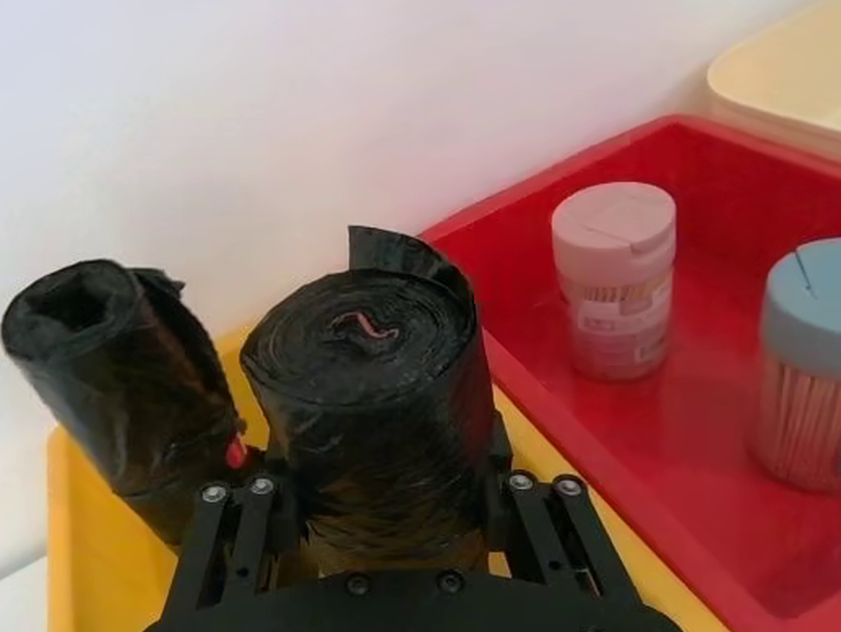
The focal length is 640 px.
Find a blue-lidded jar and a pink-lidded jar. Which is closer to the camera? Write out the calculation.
Blue-lidded jar: pixel (825, 387), depth ≈ 20.5 cm
Pink-lidded jar: pixel (612, 281), depth ≈ 26.2 cm
Comparison: 20.5 < 26.2
Answer: blue-lidded jar
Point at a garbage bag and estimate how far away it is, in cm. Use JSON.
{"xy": [370, 397], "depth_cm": 13.1}
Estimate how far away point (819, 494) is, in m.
0.24
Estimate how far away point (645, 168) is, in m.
0.34
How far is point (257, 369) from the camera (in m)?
0.14
